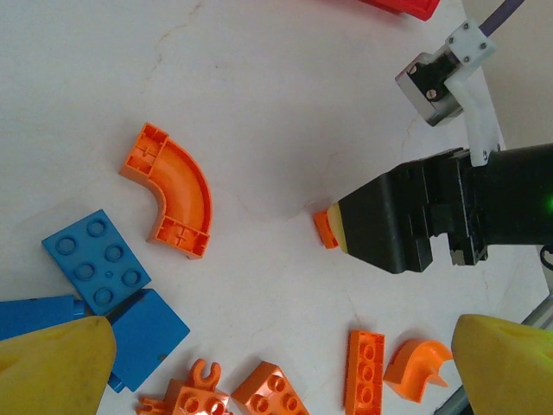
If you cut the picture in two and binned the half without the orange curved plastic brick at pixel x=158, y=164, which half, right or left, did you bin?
right

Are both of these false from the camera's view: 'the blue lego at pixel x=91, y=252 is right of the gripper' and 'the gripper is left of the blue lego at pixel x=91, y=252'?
yes

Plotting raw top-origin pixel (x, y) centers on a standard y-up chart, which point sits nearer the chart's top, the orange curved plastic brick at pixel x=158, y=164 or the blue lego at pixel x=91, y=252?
the blue lego

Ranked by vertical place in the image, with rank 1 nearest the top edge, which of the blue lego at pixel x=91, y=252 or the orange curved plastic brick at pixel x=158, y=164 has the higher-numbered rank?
the blue lego

